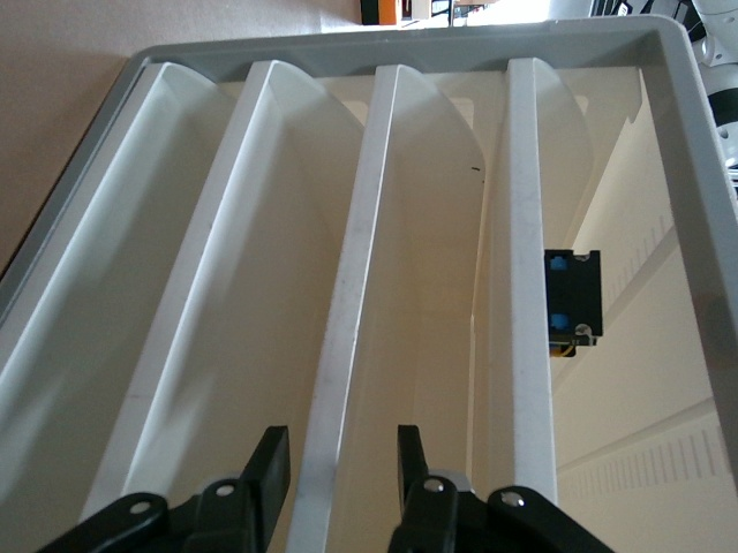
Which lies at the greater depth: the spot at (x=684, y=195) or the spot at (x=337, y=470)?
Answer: the spot at (x=684, y=195)
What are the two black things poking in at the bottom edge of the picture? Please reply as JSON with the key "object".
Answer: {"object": "gripper fingers"}
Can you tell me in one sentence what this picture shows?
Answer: Two black gripper fingers reach over a pale plastic bin with a grey rim, which is split by white dividers into long slots, with a small black part with blue details sitting in the slot on the right.
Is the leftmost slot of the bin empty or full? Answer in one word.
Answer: Empty
